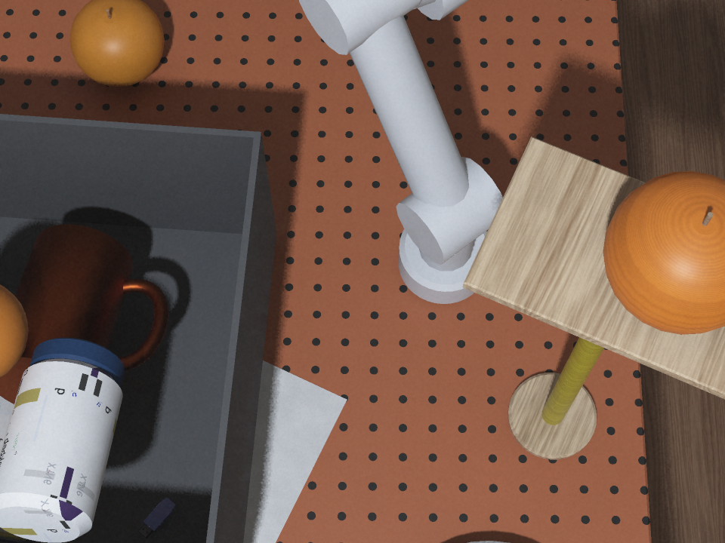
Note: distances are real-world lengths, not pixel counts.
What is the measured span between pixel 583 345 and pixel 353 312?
0.247 metres

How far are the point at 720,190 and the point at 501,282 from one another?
11.9 centimetres

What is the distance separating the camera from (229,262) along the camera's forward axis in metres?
0.998

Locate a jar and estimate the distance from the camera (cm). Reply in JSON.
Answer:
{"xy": [60, 440], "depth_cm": 76.8}

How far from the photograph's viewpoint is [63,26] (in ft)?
3.529

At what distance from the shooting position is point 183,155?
2.899 ft

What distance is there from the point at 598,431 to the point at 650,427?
745mm

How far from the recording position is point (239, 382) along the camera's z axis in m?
0.831

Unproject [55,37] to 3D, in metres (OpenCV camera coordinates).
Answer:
(-0.251, -0.192, 1.072)

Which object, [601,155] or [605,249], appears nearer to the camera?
[605,249]

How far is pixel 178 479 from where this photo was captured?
3.079 feet

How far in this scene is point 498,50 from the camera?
42.07 inches

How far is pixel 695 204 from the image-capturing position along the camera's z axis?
604 mm

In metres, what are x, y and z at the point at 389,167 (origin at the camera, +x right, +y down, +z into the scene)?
(0.021, -0.082, 1.031)

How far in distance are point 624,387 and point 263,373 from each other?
0.266 m

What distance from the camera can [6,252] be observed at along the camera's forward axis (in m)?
1.001

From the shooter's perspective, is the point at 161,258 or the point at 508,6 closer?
the point at 161,258
